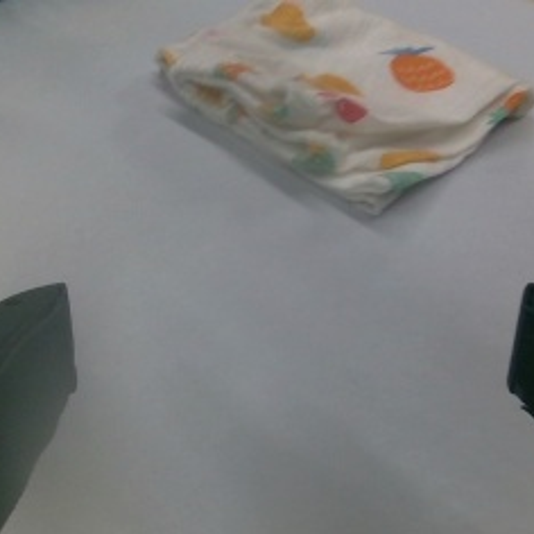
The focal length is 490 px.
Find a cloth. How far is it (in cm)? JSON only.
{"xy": [349, 96], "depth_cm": 21.6}
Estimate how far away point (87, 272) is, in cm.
17.9
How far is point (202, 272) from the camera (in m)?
0.179
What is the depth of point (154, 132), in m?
0.236
